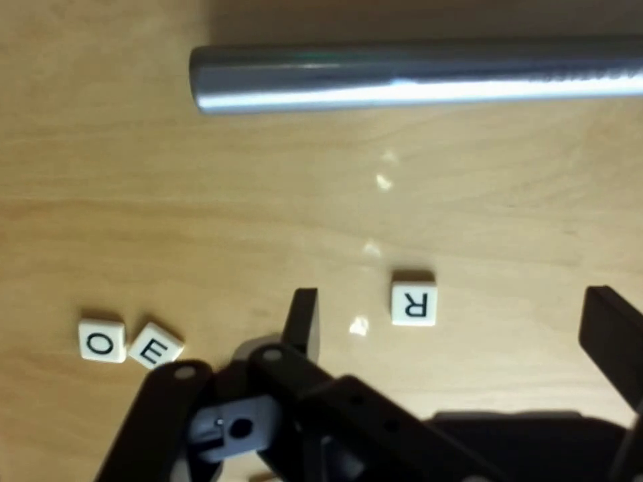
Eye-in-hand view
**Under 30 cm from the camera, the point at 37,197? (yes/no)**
Yes

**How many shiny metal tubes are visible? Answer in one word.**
One

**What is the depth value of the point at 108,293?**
21.5 cm

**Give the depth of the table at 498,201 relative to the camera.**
18.3 cm

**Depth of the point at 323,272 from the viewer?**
20.1 cm

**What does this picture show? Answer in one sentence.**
A black gripper hangs over a light wooden surface with white letter tiles and a shiny metal tube on it.

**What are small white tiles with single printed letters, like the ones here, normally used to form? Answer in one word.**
Words

